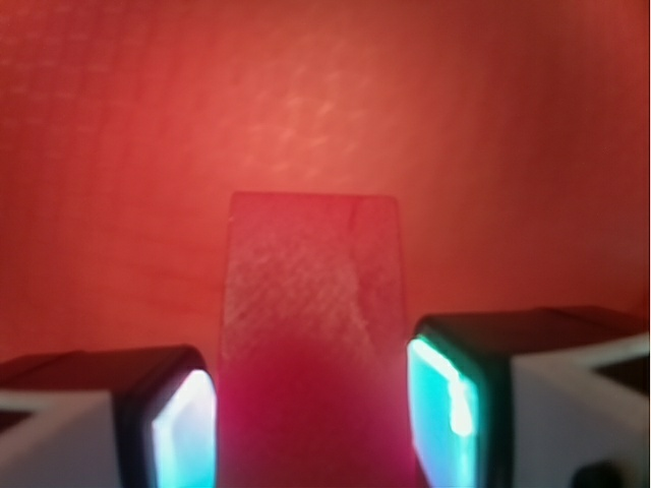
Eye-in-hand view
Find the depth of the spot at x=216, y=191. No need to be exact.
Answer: Approximately 0.10 metres.
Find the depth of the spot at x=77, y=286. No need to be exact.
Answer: Approximately 0.11 metres.
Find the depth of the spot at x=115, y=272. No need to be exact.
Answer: Approximately 0.11 metres.
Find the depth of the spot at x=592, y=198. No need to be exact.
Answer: Approximately 0.10 metres.
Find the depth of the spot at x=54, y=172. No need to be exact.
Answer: Approximately 0.10 metres.
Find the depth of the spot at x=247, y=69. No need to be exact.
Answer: Approximately 0.10 metres.
